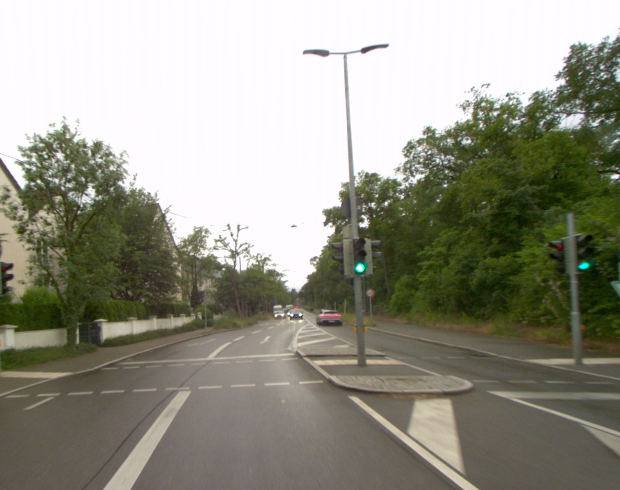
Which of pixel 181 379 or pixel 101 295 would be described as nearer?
pixel 181 379

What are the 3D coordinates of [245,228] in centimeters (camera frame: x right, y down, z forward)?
(-756, -188, 4550)

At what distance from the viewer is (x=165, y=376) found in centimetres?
1000

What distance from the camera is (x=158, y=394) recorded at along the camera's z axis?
25.7 feet

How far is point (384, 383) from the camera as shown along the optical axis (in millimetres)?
8404

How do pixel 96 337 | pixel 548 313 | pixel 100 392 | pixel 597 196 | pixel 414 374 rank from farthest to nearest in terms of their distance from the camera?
pixel 597 196
pixel 548 313
pixel 96 337
pixel 414 374
pixel 100 392

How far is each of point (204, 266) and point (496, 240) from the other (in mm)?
38864

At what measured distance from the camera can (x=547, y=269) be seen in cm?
1557

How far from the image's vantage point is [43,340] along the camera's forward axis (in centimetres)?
1349

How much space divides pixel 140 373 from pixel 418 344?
38.9 feet

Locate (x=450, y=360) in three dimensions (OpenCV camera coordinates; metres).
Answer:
(4.08, 3.56, 12.99)

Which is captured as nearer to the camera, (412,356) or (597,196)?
(412,356)

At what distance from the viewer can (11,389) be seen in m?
8.20

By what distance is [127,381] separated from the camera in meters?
9.32

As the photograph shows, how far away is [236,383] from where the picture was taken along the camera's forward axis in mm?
9030

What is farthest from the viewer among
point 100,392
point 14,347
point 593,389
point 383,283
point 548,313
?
point 383,283

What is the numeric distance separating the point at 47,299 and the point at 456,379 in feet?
66.5

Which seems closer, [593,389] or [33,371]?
[593,389]

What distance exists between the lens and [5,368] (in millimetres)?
10676

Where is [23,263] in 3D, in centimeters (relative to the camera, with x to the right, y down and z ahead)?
(-1698, 81, 2107)

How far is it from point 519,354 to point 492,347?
1.74 m

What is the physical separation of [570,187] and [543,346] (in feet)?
45.6

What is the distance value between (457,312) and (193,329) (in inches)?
791
